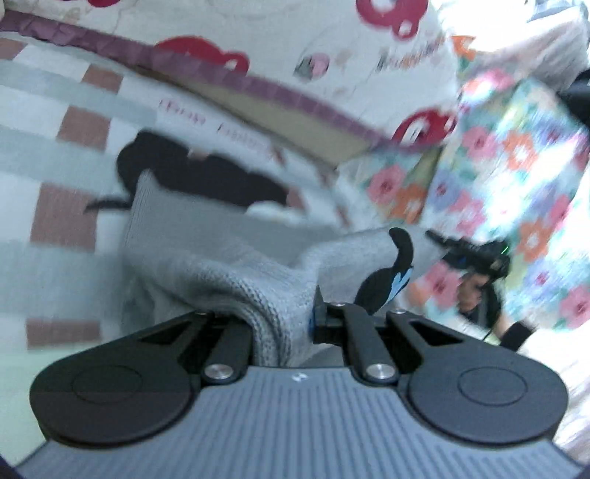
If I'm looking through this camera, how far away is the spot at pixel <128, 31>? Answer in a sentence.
The image puts the spot at pixel <128, 31> at a depth of 12.1 inches.
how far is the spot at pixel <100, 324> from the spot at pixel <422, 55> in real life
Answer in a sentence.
The segment joining the spot at pixel <422, 55> and the spot at pixel <100, 324> has a length of 33.4 inches.
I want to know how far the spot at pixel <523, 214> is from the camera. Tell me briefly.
The depth of the spot at pixel <523, 214> is 28.6 inches.
